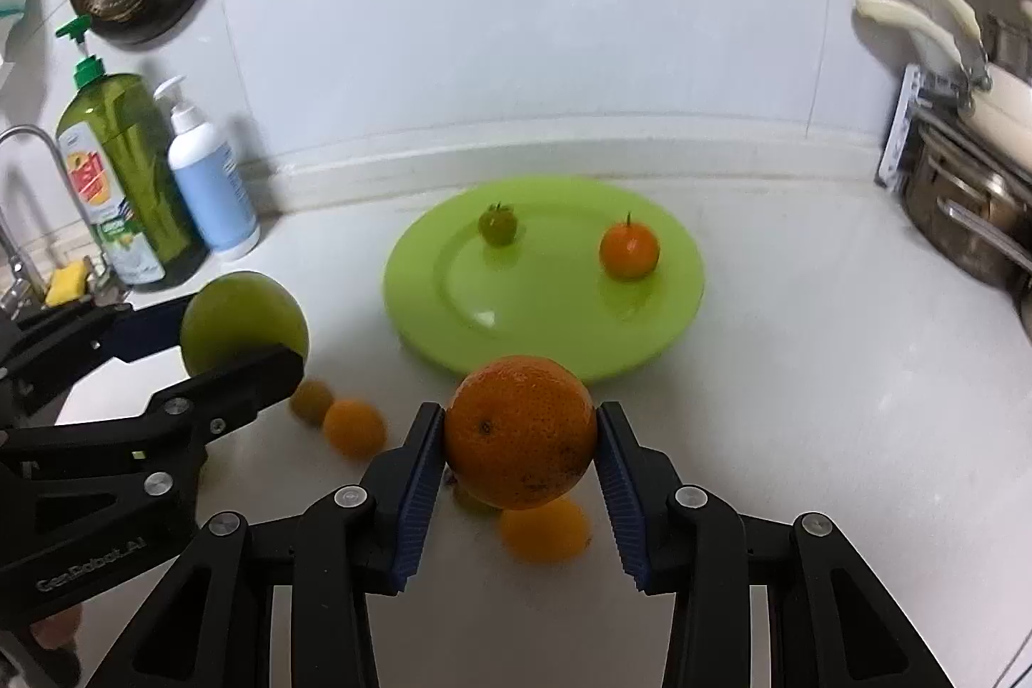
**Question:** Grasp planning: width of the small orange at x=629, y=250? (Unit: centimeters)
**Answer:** 4.1

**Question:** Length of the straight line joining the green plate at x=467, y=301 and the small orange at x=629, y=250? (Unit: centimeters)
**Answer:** 11.4

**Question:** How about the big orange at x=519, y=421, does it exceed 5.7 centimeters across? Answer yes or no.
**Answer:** no

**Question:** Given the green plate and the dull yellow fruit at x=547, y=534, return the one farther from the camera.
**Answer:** green plate

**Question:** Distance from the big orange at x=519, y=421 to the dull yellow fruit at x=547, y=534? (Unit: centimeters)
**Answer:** 9.2

